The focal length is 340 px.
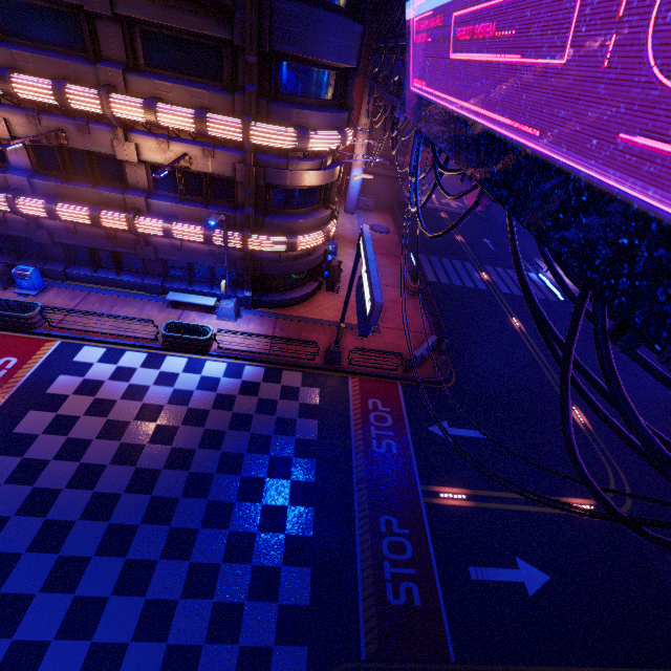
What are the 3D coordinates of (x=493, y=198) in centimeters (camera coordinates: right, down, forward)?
(262, -227, 558)

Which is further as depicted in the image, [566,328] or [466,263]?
[466,263]

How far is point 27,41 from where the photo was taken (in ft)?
40.9

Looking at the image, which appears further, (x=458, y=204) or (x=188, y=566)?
(x=458, y=204)

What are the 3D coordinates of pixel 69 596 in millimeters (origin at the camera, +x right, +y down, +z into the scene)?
(-7148, 7007, 9023)

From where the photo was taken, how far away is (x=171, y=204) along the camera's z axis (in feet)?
51.8

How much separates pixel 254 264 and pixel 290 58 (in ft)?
28.8

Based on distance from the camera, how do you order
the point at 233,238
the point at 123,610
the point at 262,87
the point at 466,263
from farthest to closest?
the point at 466,263
the point at 233,238
the point at 262,87
the point at 123,610

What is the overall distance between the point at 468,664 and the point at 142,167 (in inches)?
853

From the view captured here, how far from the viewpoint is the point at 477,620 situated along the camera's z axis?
10242mm

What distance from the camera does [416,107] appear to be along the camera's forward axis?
412 inches

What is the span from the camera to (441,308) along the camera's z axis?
23.6 meters

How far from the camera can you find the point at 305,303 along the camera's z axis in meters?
20.8

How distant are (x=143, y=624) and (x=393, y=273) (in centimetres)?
2323

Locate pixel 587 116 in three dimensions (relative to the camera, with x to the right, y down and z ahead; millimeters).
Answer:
(2441, -2116, 3248)

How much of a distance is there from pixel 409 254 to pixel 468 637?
25.1 meters

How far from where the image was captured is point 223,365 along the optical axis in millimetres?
16109

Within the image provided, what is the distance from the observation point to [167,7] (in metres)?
11.5

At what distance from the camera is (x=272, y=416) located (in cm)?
1441

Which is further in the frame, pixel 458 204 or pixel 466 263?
pixel 458 204

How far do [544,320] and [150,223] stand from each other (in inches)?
642

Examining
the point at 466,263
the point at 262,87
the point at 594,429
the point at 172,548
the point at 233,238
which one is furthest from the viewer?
the point at 466,263

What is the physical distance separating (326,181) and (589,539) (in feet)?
61.8
